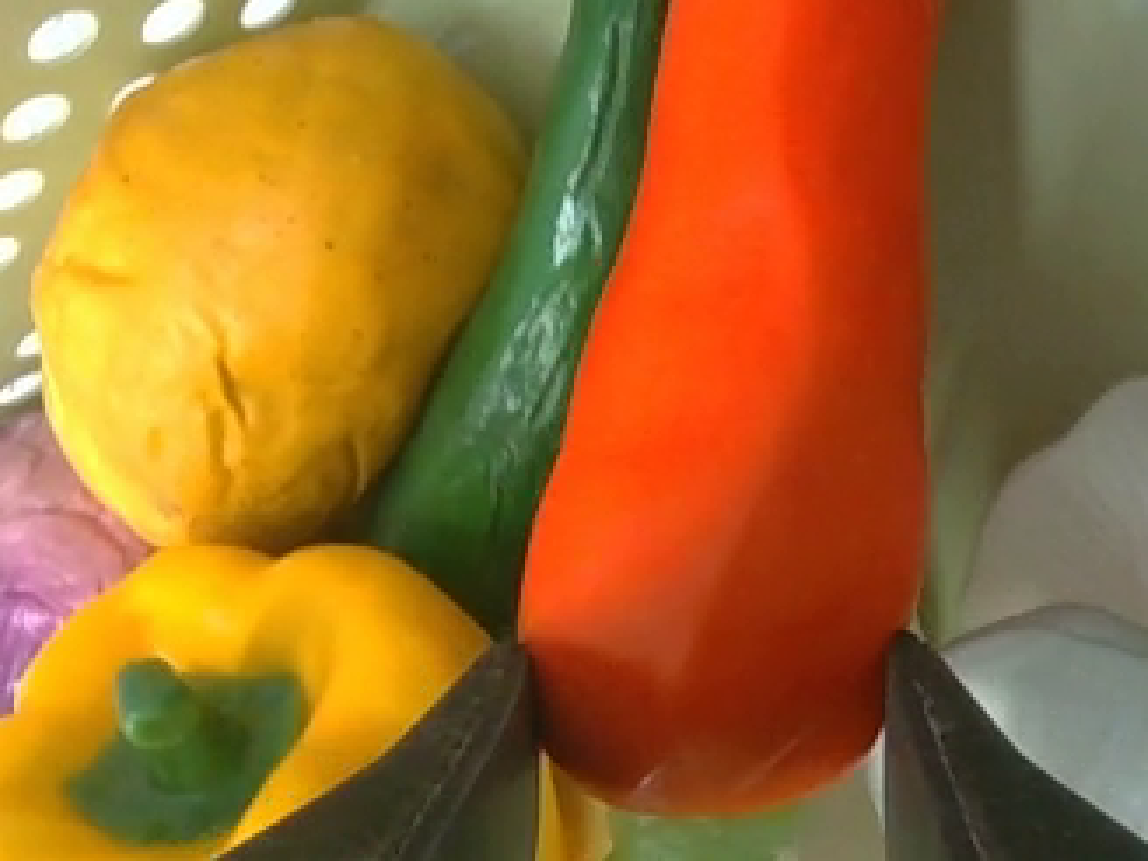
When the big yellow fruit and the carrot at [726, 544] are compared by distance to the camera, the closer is the carrot.
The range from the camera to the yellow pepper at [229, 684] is 16.5 cm.
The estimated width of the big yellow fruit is 4.6 cm.
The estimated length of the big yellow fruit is 7.2 cm.
